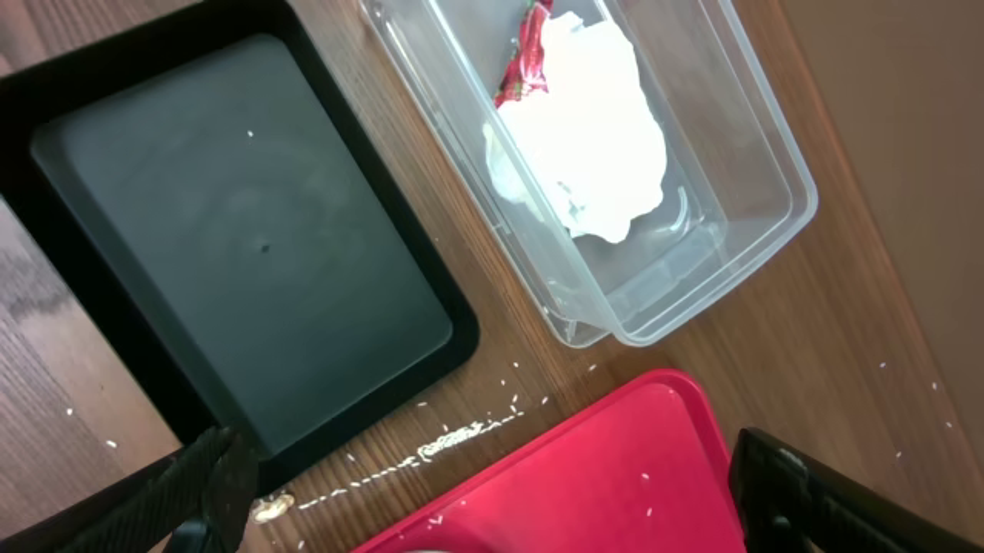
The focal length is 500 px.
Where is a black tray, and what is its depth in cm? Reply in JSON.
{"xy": [200, 191], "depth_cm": 32.1}
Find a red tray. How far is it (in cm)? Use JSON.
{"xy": [612, 486], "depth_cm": 40.5}
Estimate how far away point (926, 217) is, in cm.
45.9
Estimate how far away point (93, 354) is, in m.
0.30
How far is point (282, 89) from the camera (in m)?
0.34
